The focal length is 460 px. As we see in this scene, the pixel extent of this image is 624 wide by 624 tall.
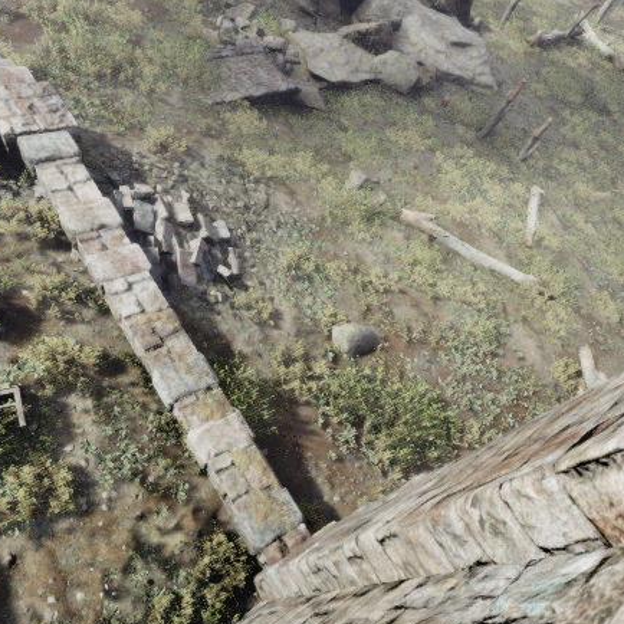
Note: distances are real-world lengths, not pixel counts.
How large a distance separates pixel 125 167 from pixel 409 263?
7.13 meters

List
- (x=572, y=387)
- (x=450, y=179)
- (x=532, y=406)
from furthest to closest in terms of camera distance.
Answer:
(x=450, y=179)
(x=572, y=387)
(x=532, y=406)

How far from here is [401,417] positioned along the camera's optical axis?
868 centimetres

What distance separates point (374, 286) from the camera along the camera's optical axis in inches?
455

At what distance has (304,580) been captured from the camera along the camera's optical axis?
176 inches

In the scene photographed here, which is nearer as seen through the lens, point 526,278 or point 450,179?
point 526,278

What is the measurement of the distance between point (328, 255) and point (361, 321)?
2.14m

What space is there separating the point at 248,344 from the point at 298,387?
133 cm

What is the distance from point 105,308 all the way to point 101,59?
773 centimetres

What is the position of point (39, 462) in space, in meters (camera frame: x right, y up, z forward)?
(-3.71, -2.07, 6.17)

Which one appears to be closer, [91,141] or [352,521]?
[352,521]

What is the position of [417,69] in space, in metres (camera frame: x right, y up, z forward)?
(3.96, 8.83, 18.18)

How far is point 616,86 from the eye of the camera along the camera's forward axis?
94.3 ft

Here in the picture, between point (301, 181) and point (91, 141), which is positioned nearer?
point (91, 141)

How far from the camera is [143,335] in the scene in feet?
24.7

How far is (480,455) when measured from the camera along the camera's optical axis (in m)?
3.12

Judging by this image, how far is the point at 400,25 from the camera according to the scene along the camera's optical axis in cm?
1995

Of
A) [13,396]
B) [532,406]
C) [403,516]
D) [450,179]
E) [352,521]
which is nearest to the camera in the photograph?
[403,516]

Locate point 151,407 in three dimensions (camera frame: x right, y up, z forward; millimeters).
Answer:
(-2597, -1588, 7421)

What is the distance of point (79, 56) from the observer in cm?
1233

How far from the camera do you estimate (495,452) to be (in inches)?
112

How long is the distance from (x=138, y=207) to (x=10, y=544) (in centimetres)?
619

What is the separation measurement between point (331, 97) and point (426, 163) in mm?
4039
